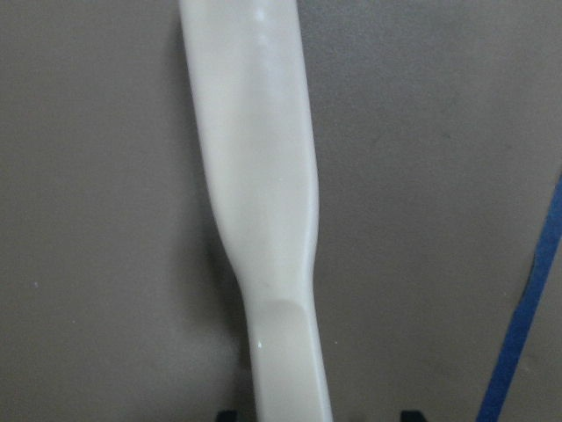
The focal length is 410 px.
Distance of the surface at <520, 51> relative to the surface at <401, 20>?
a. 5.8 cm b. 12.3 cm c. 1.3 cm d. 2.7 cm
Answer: a. 5.8 cm
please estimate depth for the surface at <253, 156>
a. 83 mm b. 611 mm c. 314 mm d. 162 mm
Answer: d. 162 mm
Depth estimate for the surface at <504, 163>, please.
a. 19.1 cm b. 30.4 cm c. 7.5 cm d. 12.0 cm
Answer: a. 19.1 cm
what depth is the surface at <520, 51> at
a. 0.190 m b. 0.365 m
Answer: a. 0.190 m
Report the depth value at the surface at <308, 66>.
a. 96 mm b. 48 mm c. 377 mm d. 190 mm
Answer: d. 190 mm
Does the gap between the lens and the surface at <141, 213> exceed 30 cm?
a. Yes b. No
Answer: b. No
